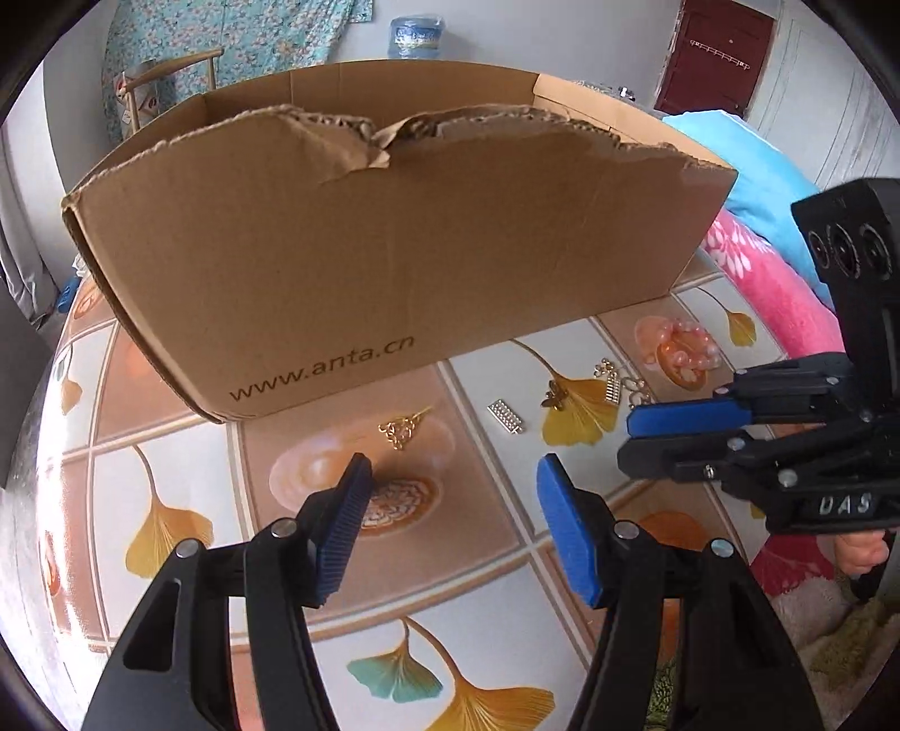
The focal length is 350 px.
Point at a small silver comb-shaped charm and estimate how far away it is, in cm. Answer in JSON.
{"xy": [504, 415], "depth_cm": 14.7}
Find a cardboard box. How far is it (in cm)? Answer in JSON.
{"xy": [282, 257], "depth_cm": 8.0}
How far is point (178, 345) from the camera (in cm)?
8.3
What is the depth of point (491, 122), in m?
0.069
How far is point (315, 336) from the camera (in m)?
0.110
